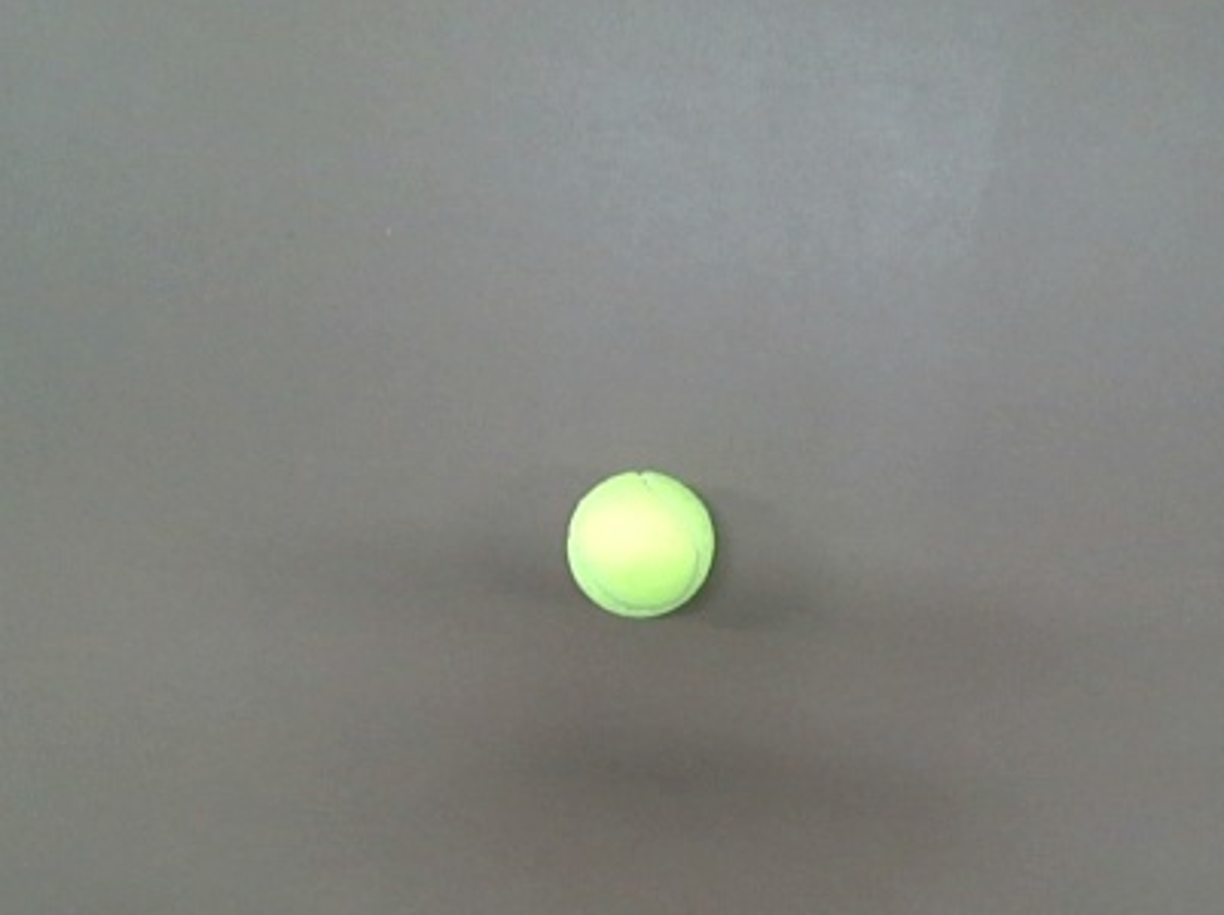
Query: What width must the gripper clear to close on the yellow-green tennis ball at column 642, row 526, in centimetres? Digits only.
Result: 6
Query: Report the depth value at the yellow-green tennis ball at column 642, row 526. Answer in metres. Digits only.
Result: 0.51
